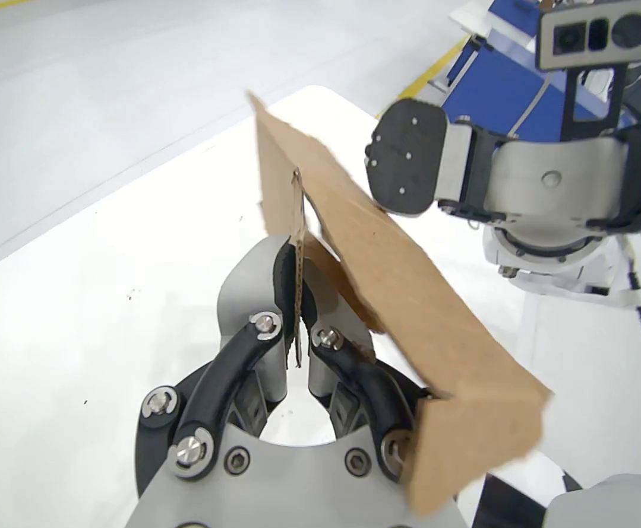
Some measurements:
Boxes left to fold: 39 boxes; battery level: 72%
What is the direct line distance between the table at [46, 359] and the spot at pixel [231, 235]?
Approximately 0.244m.

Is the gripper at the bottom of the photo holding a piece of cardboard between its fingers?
Yes, it is.

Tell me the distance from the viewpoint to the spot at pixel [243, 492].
Approximately 0.054m.

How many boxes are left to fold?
There are 39 boxes left to fold.

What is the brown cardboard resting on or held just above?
A white table.

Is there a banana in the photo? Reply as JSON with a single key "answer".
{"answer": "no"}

